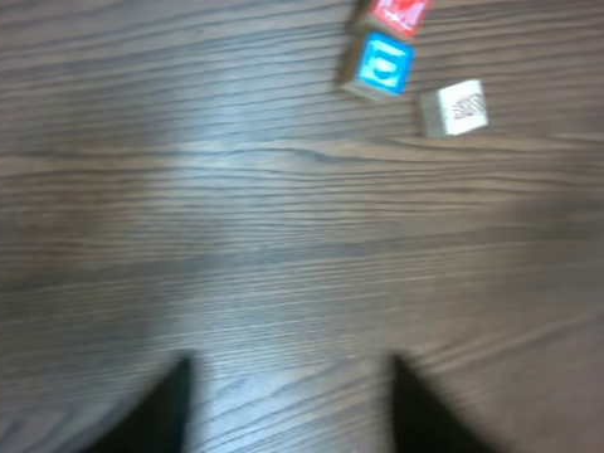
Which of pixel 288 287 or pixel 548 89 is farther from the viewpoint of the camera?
pixel 548 89

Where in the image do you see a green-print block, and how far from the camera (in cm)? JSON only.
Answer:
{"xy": [457, 107], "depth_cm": 27.1}

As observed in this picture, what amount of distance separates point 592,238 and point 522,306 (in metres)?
0.09

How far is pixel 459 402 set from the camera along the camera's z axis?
0.35 metres

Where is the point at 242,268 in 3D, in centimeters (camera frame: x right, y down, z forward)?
(-4.0, 2.8, 27.4)

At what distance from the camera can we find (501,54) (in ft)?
1.01

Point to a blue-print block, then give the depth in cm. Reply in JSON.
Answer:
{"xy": [381, 66], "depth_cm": 24.9}

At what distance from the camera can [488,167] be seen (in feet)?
1.05

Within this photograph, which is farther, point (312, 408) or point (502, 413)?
point (502, 413)

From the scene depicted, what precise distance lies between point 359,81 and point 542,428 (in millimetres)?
364

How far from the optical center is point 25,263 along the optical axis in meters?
0.23

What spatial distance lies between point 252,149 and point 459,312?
212mm

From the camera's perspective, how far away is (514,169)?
1.080 feet

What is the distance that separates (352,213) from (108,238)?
16.2cm

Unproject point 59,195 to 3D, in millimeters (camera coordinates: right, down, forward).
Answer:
(-142, -18, 233)

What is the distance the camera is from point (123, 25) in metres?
0.23

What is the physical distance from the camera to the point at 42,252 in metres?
0.23

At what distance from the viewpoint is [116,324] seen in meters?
0.25
